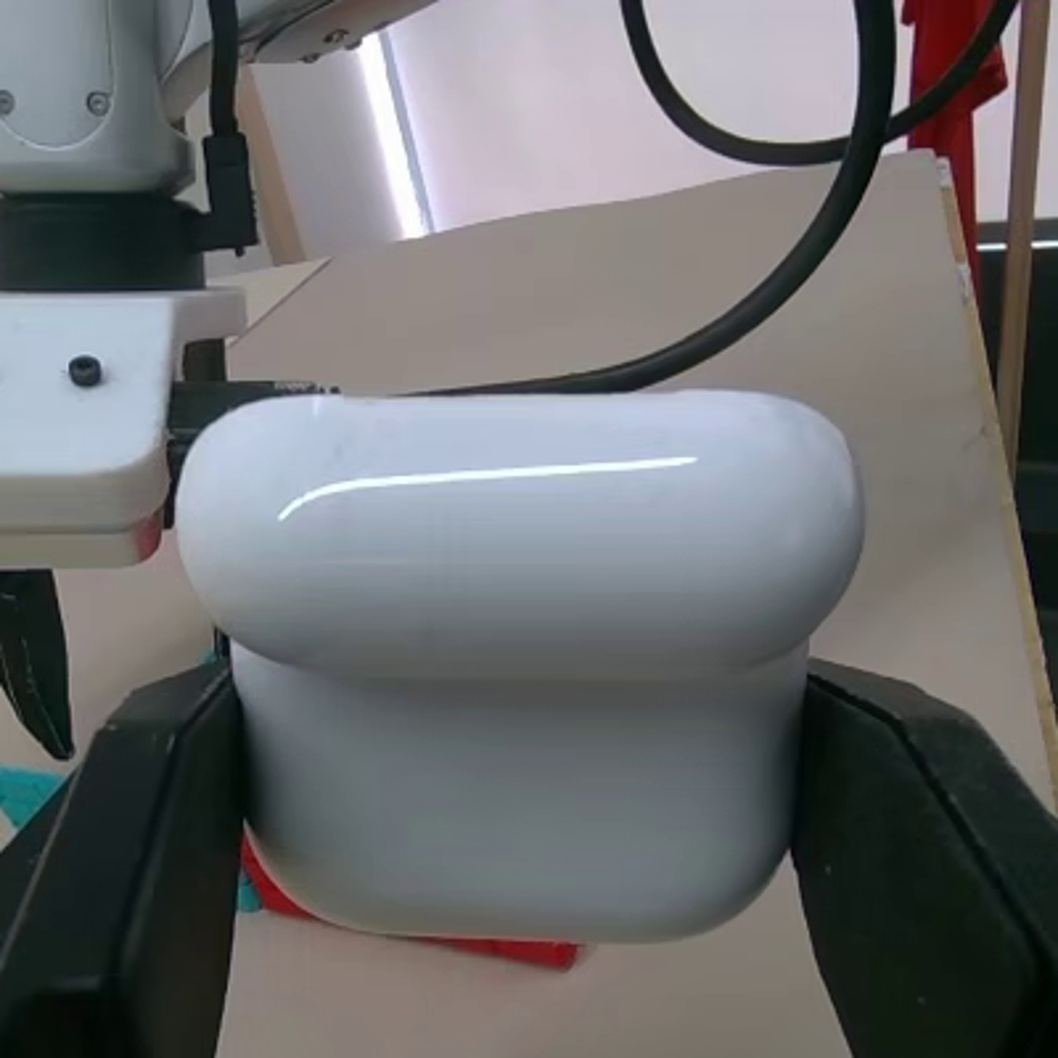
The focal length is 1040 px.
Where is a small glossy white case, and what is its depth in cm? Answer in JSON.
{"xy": [522, 620], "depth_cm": 7.4}
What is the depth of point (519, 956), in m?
0.202
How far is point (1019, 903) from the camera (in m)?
0.062
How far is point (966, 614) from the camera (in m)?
0.250
